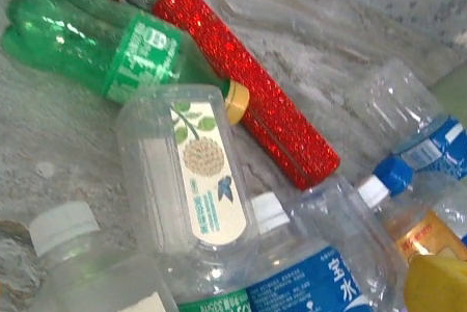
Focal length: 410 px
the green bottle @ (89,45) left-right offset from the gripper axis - Left 2.5in.
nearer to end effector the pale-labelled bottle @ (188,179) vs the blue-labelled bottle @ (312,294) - The pale-labelled bottle.
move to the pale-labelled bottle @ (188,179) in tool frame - Left 0.2in, down 1.6in and forward 4.2in.
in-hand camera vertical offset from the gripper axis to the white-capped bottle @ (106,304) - Down 2.4in.
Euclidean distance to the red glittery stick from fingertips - 8.8in.
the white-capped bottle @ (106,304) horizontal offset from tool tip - Left 1.4in.
